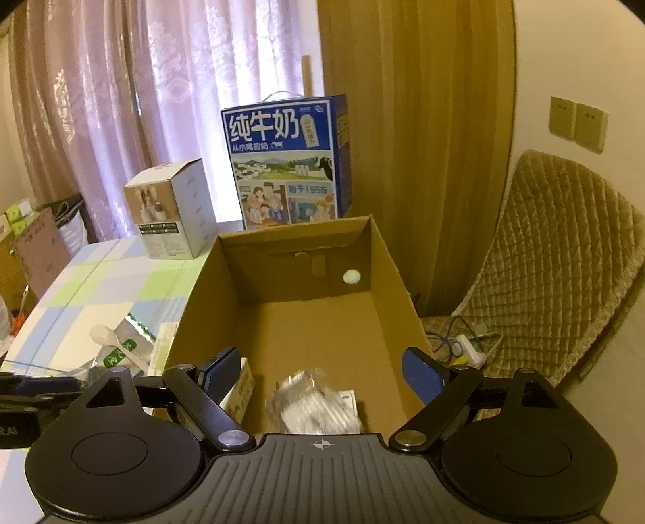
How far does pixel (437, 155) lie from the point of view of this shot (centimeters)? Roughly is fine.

63

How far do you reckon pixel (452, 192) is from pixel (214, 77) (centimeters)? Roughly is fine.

114

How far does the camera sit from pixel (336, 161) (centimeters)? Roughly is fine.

47

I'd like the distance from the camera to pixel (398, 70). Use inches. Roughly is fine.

20

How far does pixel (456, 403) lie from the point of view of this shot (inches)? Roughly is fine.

3

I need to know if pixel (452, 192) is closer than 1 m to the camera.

Yes

